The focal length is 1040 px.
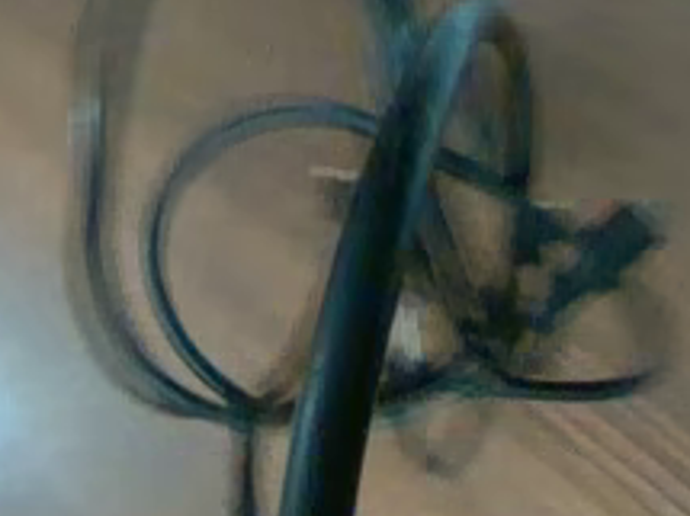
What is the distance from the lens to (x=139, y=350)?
0.533 metres

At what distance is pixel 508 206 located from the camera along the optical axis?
0.505 m

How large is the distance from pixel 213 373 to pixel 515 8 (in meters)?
0.254

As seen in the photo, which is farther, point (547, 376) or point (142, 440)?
point (142, 440)

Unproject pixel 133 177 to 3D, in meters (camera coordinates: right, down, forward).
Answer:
(-0.119, -0.045, 0.582)

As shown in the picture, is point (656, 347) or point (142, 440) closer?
point (656, 347)

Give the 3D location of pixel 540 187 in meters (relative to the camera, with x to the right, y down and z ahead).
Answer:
(0.096, -0.035, 0.516)

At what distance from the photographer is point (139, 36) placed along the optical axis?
2.056 ft

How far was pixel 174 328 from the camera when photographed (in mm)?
534

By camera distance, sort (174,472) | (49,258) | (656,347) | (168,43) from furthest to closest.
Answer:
(168,43), (49,258), (174,472), (656,347)

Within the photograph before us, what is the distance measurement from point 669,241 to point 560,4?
15.2 centimetres

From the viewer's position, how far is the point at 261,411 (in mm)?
502

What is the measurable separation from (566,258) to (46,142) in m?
0.312

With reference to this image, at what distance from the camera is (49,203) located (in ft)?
1.934

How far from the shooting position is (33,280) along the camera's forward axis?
22.43 inches

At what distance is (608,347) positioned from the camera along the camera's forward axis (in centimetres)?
47.3

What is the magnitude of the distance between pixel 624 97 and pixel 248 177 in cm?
19.9

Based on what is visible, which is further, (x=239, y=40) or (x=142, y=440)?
(x=239, y=40)

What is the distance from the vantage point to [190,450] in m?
0.503

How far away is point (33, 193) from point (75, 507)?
189mm

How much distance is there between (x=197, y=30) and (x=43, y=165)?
121 millimetres

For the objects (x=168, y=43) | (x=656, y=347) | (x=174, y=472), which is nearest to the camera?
(x=656, y=347)

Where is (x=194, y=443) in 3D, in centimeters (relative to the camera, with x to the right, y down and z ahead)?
(-7.3, 8.9, 50.4)
